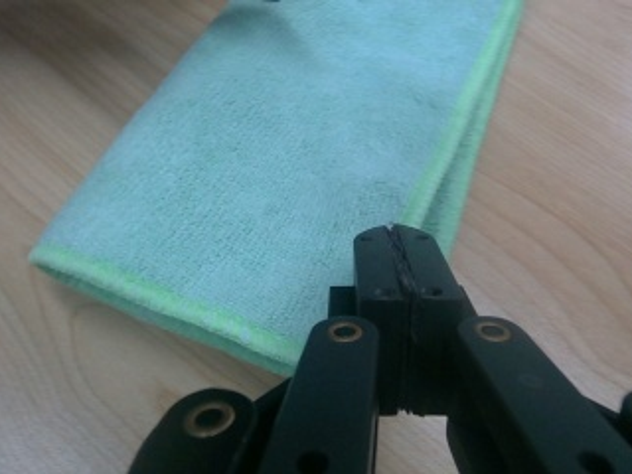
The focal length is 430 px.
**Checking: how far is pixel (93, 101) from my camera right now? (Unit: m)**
0.191 metres.

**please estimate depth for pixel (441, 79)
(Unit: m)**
0.176 metres.

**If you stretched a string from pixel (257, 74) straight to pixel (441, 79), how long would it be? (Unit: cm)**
7.7 centimetres.

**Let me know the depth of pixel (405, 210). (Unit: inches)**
5.8 inches.

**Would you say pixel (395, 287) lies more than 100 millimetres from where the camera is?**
No.

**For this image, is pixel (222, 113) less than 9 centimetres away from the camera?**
No.

